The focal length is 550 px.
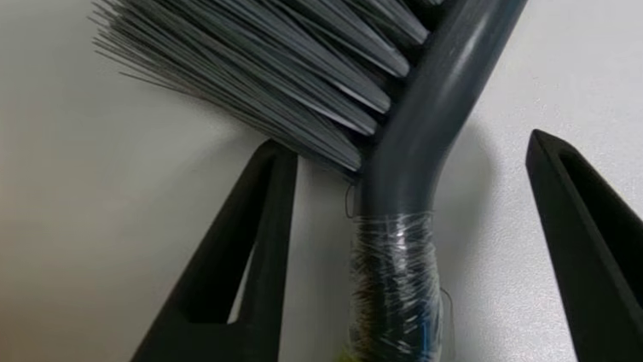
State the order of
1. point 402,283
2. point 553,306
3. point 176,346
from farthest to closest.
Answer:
point 553,306
point 402,283
point 176,346

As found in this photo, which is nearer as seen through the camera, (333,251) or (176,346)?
(176,346)

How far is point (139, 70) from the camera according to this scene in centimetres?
14.1

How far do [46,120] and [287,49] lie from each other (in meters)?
0.063

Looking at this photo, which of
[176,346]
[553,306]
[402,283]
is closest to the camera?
[176,346]

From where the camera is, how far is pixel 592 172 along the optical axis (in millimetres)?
109

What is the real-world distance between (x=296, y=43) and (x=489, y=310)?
0.080 m

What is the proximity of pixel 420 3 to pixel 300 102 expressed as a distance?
0.114 ft

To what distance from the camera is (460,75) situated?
4.61 inches

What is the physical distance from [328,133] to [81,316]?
72 mm

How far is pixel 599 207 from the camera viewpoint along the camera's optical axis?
10.3 cm

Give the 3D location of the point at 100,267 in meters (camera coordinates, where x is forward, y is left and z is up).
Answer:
(0.136, 0.052, -0.020)

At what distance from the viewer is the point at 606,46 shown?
14.3 centimetres

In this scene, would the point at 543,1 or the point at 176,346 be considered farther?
the point at 543,1

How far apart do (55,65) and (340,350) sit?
9.9 centimetres

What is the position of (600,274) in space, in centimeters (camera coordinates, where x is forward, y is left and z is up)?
(8.9, -4.7, -1.6)

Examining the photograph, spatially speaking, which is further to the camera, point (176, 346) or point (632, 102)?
point (632, 102)

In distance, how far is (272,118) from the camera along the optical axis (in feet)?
0.415

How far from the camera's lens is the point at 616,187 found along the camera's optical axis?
0.453ft

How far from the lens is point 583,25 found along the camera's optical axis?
0.469 ft

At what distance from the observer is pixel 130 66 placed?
0.141 meters

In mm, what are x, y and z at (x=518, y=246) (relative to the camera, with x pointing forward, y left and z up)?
(137, -51, -17)

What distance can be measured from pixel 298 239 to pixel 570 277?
2.53 inches
